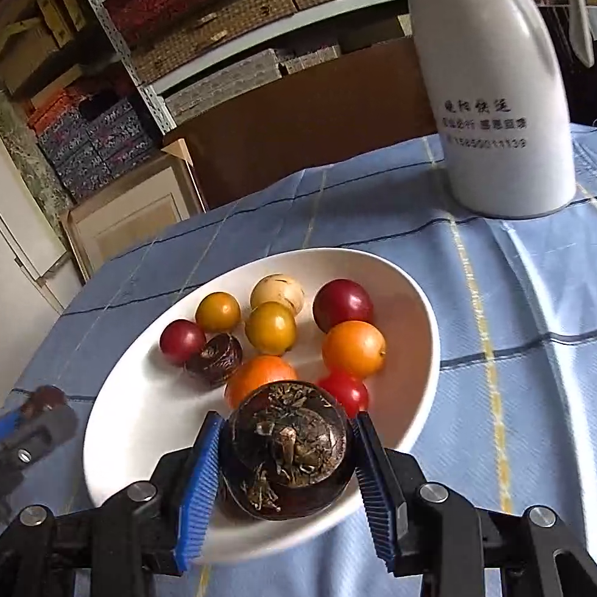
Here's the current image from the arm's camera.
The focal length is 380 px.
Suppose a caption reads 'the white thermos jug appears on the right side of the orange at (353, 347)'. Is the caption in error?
no
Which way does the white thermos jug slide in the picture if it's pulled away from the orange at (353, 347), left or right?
right
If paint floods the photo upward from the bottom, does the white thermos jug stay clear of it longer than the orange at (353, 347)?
yes
